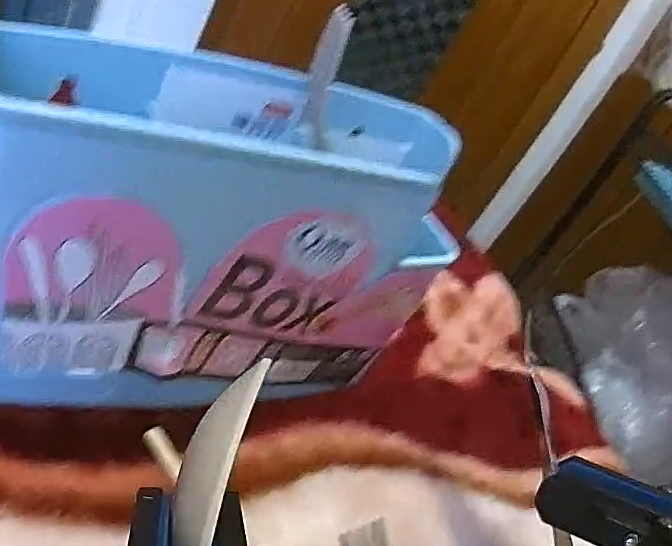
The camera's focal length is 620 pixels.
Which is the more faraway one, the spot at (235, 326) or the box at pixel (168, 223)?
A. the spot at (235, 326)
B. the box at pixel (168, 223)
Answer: A
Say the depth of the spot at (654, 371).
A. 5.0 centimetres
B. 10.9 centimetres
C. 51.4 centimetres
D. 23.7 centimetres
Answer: C
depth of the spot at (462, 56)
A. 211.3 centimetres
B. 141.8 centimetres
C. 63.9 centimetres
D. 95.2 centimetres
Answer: B
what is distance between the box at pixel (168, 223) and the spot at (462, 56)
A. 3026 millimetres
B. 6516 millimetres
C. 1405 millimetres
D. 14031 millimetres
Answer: C
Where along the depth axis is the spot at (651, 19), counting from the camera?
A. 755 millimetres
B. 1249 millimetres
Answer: B
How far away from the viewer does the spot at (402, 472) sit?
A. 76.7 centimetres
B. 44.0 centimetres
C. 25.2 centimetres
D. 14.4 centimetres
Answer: C
